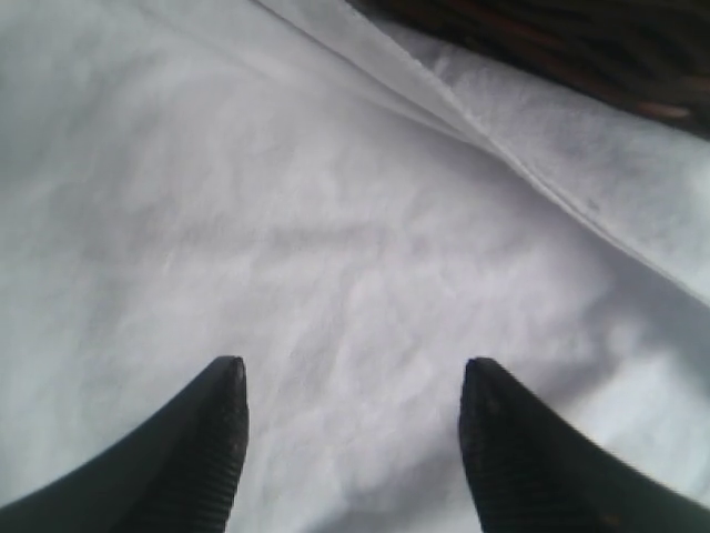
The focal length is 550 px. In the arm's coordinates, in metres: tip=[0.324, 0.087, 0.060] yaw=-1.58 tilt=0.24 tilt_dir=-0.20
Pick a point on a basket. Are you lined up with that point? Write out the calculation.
Basket: at (635, 54)
Where the gripper would land: (338, 312)
Offset right in the picture ≈ 0.070 m
Offset up in the picture ≈ 0.079 m
Picture right, in the arm's axes = (cos(yaw), sin(yaw)) = (cos(-1.58), sin(-1.58)) = (-0.009, -1.000)
Picture up, in the arm's axes = (-sin(yaw), cos(yaw)) = (1.000, -0.009)
Move = offset right × picture right + offset up × picture up = 0.070 × (-0.009, -1.000) + 0.079 × (1.000, -0.009) = (0.078, -0.071) m
Target = tip + move = (0.324, 0.087) + (0.078, -0.071) = (0.402, 0.016) m
Distance to move = √(0.078² + (-0.071)²) = 0.105 m
Lined up (within 0.02 m)? 0.105 ≥ 0.02, so no
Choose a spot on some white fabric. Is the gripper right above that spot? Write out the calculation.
White fabric: at (217, 191)
Where the gripper would land: (338, 312)
Offset right in the picture ≈ -0.041 m
Offset up in the picture ≈ 0.041 m
Picture right, in the arm's axes = (cos(yaw), sin(yaw)) = (cos(-1.58), sin(-1.58)) = (-0.009, -1.000)
Picture up, in the arm's axes = (-sin(yaw), cos(yaw)) = (1.000, -0.009)
Move = offset right × picture right + offset up × picture up = -0.041 × (-0.009, -1.000) + 0.041 × (1.000, -0.009) = (0.041, 0.041) m
Target = tip + move = (0.324, 0.087) + (0.041, 0.041) = (0.365, 0.128) m
Distance to move = √(0.041² + 0.041²) = 0.058 m
Lined up (within 0.02 m)? 0.058 ≥ 0.02, so no
